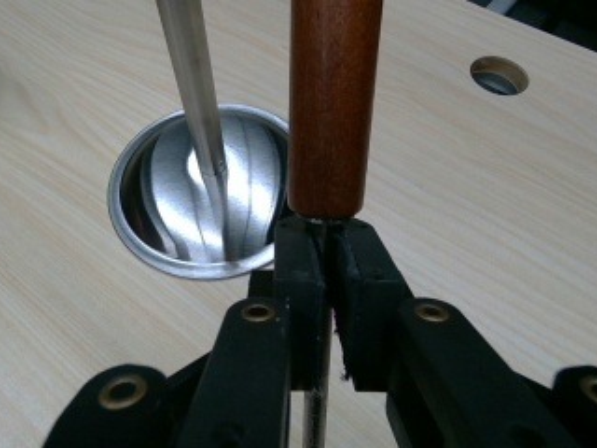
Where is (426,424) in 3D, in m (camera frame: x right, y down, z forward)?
(0.021, 0.033, 0.066)

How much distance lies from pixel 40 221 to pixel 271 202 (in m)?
0.154

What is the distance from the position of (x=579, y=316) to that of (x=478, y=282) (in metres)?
0.062

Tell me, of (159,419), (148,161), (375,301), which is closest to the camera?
(159,419)

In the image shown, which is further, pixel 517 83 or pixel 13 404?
pixel 517 83

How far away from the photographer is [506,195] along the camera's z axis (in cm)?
29.3

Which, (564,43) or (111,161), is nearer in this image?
(111,161)

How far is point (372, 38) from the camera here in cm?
8.0

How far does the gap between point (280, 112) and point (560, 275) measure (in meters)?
0.226

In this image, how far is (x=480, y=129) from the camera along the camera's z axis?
0.321m

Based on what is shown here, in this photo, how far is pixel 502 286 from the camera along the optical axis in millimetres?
259

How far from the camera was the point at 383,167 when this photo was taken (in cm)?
30.0

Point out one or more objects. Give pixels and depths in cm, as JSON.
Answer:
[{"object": "red-brown wooden handle", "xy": [334, 103], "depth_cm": 8.2}]

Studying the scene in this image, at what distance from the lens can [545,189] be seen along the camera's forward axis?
297mm

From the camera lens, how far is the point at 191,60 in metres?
0.188

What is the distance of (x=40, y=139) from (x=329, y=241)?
0.293 metres

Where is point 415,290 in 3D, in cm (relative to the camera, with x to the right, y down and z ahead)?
(7.2, 4.1, 25.5)

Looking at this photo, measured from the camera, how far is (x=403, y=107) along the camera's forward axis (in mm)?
330
